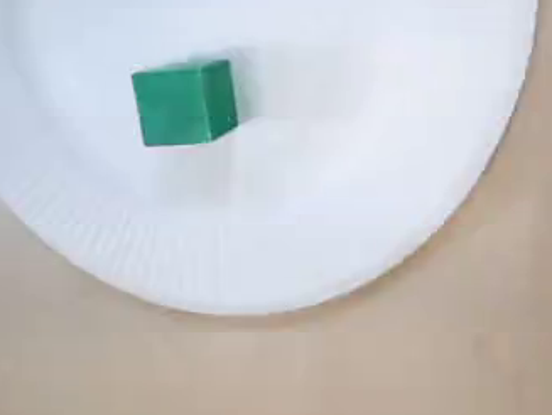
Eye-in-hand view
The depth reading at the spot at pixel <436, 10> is 165 mm.
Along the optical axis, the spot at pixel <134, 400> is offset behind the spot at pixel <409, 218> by 57 mm.
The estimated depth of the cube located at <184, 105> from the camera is 172 mm.
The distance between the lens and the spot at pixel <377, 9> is 169 mm.
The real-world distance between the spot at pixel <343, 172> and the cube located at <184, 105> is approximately 53 mm.
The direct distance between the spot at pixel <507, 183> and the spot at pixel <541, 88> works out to 28 mm.
